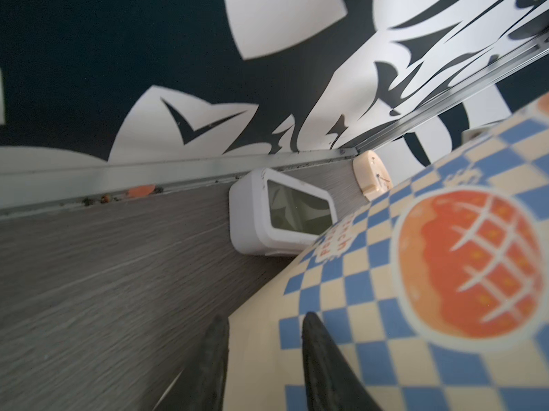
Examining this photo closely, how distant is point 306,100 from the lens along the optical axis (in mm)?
260

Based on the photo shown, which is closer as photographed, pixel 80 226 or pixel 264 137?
pixel 80 226

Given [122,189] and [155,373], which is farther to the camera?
[122,189]

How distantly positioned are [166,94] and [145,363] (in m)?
0.17

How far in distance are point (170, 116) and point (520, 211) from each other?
193 millimetres

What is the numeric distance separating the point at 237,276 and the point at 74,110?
167mm

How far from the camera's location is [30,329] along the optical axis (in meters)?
0.12

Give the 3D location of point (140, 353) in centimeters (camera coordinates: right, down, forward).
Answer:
(-8.6, 8.8, 14.6)

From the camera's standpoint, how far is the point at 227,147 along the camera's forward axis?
26.6 cm

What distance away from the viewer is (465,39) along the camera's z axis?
327 mm

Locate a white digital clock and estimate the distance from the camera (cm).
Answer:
(268, 213), 20.8 cm

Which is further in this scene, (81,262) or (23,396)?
(81,262)

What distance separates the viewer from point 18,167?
0.14 metres

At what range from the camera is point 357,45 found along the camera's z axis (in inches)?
8.40

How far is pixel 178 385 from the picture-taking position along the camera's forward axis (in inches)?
2.40

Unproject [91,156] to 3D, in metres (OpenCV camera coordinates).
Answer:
(-0.138, -0.035, 0.166)

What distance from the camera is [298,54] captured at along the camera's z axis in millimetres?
183

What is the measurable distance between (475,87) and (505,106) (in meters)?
0.07
